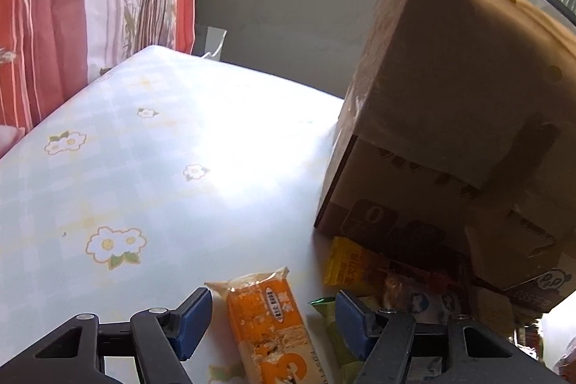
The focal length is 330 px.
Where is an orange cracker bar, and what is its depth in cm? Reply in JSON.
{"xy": [267, 330], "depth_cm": 17.9}
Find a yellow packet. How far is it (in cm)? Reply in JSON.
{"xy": [349, 264], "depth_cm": 24.2}
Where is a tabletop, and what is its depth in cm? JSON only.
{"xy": [123, 165], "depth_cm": 27.8}
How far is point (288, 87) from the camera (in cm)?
44.5
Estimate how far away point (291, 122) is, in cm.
38.0
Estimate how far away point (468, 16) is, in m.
0.12
